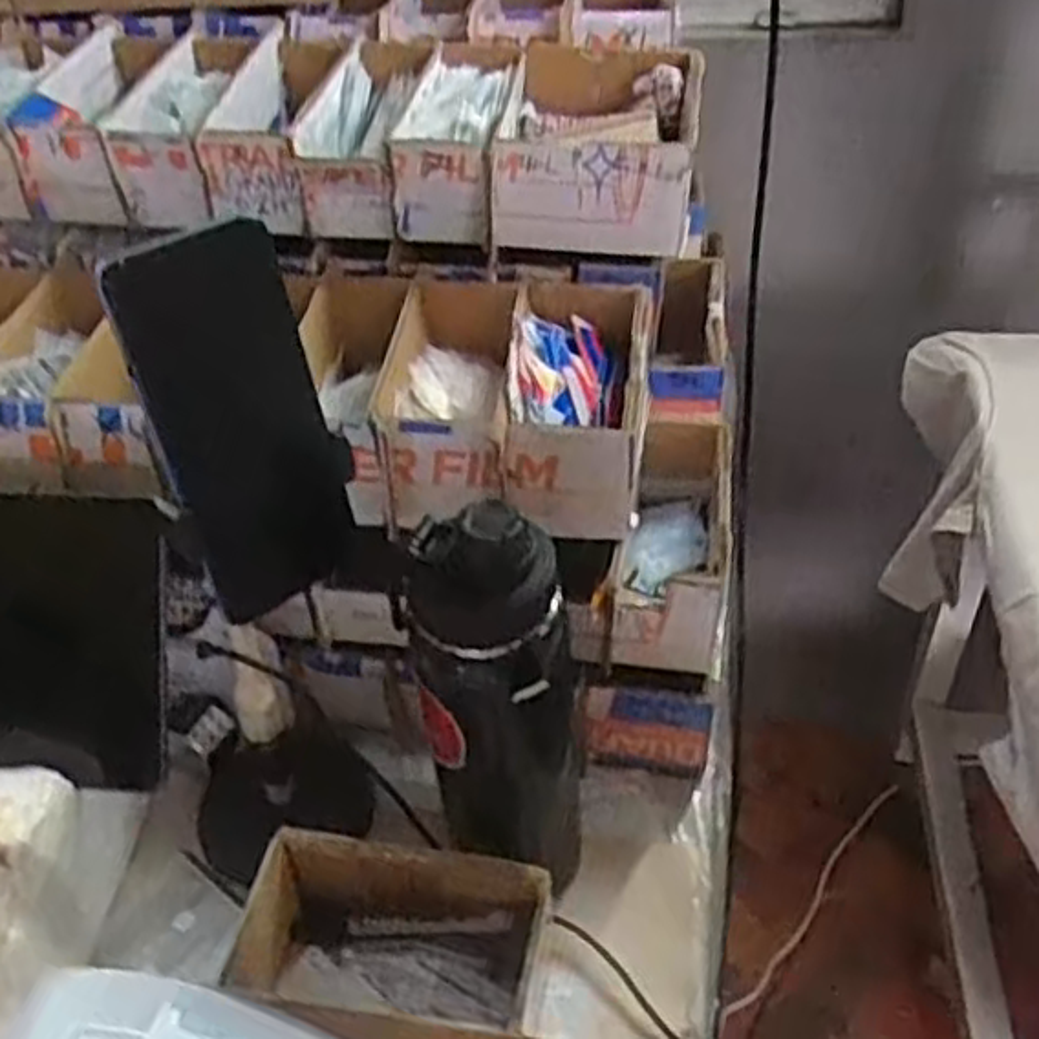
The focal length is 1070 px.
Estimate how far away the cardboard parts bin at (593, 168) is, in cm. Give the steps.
Endpoints: (597, 50), (597, 254)
True size: about 14.3 cm
Size in pixels = 254 - 50 = 204 px
Depth = focal length * true size / size in pixels = 1070 * 14.3 / 204 = 75.0 cm
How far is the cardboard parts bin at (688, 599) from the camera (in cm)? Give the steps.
Endpoints: (691, 421), (664, 672)
True size: about 16.0 cm
Size in pixels = sqrt((691 - 664)^2 + (672 - 421)^2) = 252 px
Depth = focal length * true size / size in pixels = 1070 * 16.0 / 252 = 67.9 cm
